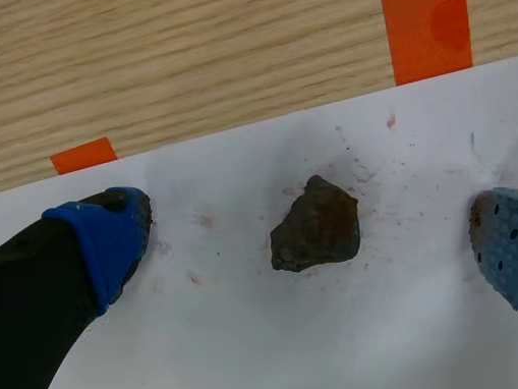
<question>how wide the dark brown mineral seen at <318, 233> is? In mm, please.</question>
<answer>22 millimeters</answer>
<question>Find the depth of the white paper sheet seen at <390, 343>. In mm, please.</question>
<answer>137 millimeters</answer>
